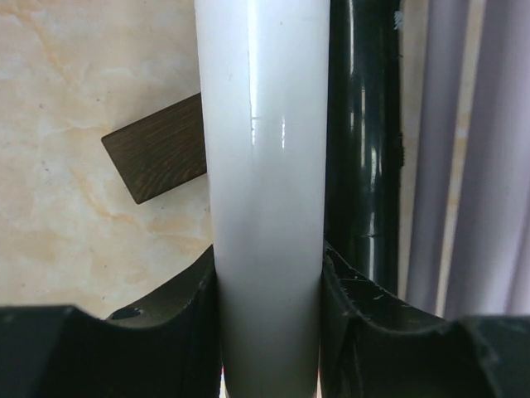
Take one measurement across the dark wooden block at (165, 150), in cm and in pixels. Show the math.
Real size ≈ 2.9 cm
Edge pixels: (149, 115), (181, 183)
Size in pixels = √((181 - 149)² + (183 - 115)²) = 75 px
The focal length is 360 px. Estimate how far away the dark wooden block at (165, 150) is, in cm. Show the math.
Distance = focal length × real size / size in pixels = 360 × 2.9 / 75 = 13.9 cm
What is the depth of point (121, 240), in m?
0.159
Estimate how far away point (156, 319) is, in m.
0.067
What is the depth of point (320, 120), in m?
0.091
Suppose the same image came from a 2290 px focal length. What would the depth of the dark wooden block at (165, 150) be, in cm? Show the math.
Distance = focal length × real size / size in pixels = 2290 × 2.9 / 75 = 88.5 cm
